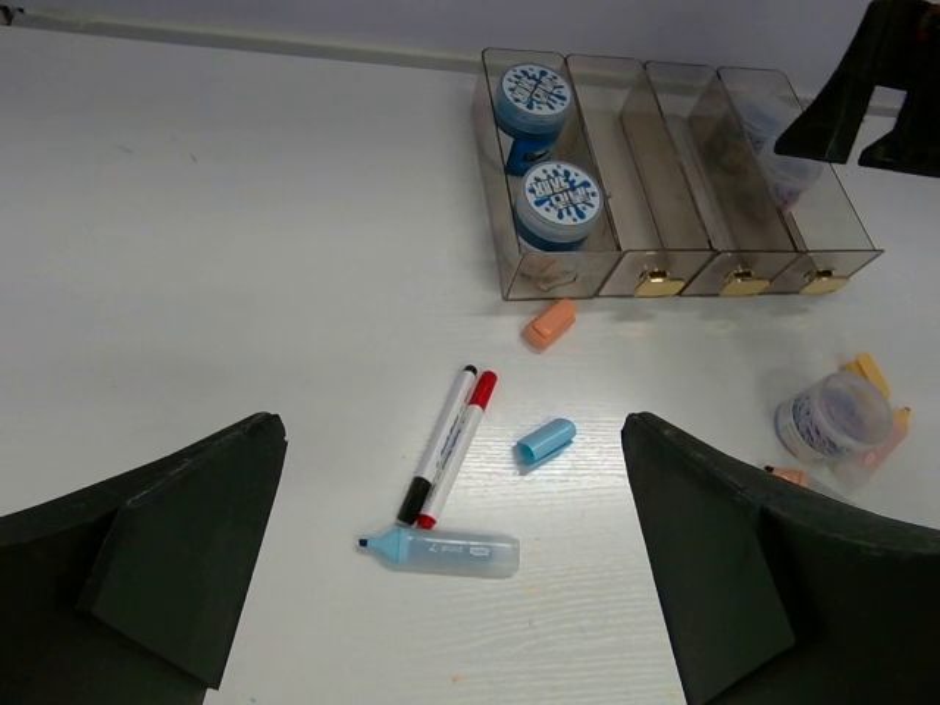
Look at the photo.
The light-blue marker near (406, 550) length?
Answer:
Looks like 10.3 centimeters.
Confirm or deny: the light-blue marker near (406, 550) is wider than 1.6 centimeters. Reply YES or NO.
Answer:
YES
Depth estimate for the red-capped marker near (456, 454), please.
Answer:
39.4 centimeters.
